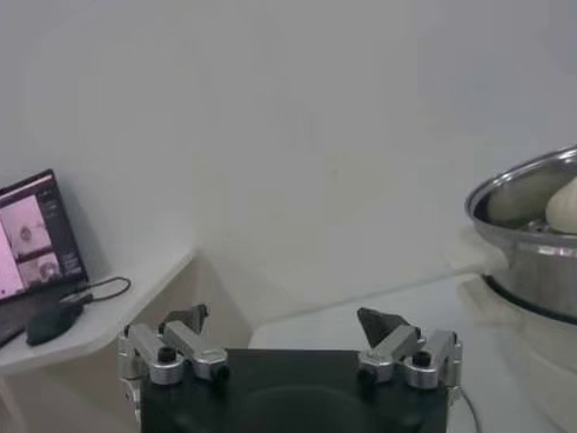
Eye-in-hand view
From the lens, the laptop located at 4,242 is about 32.9 in away.
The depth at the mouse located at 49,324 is 21.2 in.
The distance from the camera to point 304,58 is 26.9 in.
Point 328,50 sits 26.5 in from the camera.
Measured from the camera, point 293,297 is 31.4 in away.
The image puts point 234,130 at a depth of 28.9 in.
